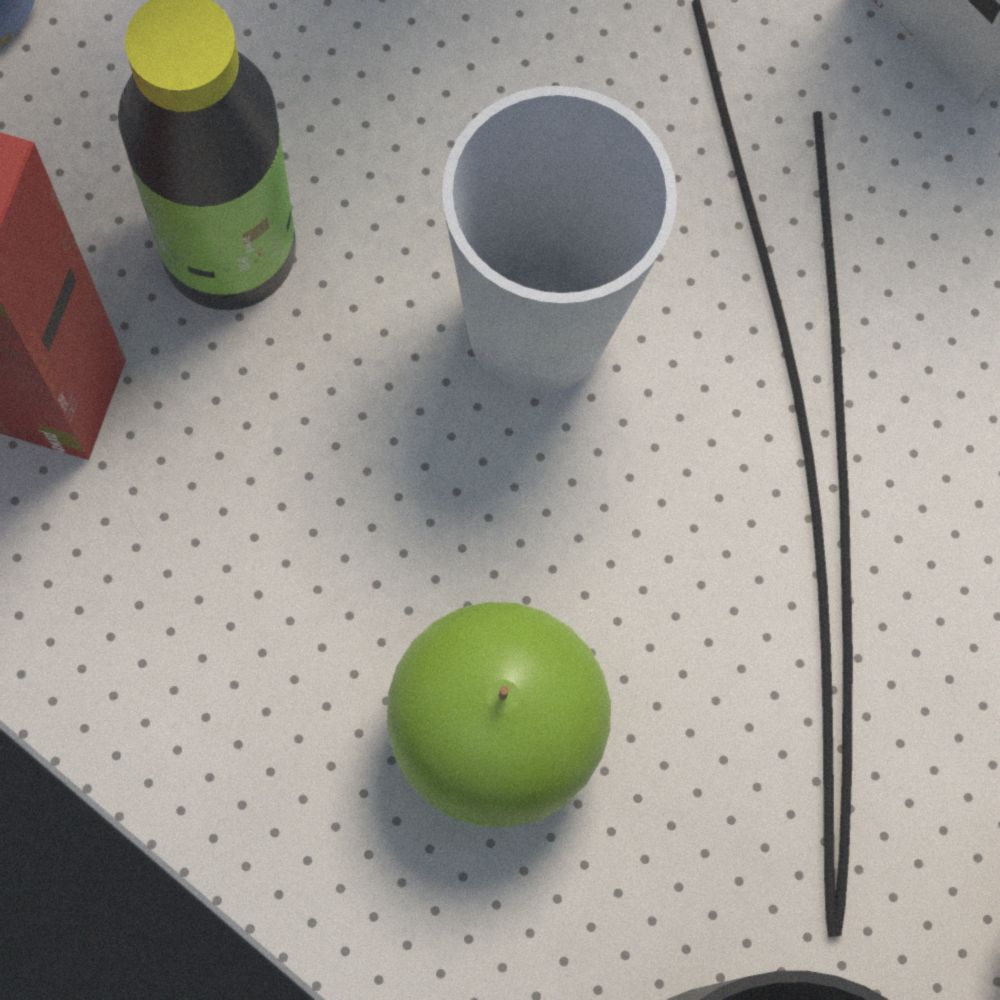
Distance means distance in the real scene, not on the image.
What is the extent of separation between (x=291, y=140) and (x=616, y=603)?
199 millimetres

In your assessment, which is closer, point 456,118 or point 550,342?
point 550,342

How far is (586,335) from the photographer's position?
0.616m

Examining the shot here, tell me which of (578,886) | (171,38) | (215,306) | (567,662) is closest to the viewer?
(171,38)

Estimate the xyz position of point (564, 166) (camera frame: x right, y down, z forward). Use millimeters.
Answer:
(20, -104, 628)

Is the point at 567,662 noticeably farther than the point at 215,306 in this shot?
No

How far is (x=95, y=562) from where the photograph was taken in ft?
2.172

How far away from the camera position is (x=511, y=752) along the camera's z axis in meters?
0.589

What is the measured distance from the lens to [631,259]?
633mm

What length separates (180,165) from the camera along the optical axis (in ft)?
1.909

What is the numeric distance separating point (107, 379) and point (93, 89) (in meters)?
0.114

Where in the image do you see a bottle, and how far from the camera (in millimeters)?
[206,155], 579 millimeters

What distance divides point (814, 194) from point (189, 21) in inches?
9.85

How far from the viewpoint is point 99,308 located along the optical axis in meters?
0.627

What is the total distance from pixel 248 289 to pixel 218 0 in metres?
0.118

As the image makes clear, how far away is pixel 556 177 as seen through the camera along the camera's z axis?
634 mm

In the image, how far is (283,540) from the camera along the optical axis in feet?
2.186

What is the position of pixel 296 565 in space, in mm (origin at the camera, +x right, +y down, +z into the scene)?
(-67, 22, 664)
